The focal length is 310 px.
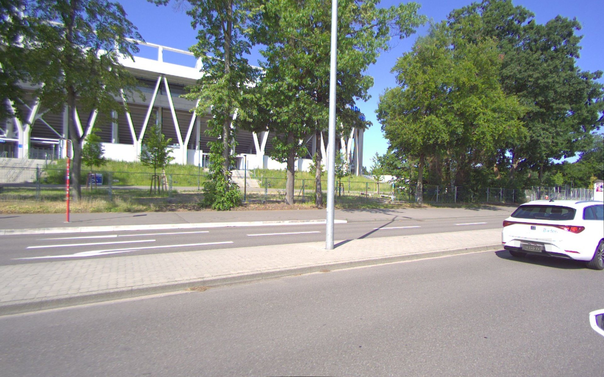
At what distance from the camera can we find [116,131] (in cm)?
6926

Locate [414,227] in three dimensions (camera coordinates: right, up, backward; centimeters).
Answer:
(492, -157, -1382)

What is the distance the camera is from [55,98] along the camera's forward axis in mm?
17620

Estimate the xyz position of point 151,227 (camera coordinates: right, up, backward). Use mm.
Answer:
(-5931, -1361, -11985)

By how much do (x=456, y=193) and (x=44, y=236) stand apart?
38611 millimetres

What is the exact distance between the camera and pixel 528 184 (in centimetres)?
4849

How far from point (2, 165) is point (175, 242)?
174 ft

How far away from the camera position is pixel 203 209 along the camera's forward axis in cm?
1777

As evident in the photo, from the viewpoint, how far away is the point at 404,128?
25.5 m

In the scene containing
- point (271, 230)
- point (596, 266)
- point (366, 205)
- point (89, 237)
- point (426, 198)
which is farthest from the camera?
point (426, 198)

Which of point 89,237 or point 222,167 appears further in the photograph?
point 222,167

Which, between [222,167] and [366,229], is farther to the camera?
[222,167]

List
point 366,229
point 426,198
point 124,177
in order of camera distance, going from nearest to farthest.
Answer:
1. point 366,229
2. point 426,198
3. point 124,177

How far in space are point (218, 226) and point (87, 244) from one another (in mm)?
4928

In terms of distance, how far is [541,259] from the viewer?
6.07m

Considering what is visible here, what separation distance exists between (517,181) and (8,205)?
52724 millimetres

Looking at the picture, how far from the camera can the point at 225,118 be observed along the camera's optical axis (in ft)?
61.3

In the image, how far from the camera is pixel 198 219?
1351 cm

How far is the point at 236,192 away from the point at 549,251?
53.9 feet

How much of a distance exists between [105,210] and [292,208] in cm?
1056

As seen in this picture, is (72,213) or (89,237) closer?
(89,237)

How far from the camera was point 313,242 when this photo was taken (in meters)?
8.44

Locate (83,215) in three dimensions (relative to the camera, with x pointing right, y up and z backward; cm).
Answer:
(-960, -103, -1346)
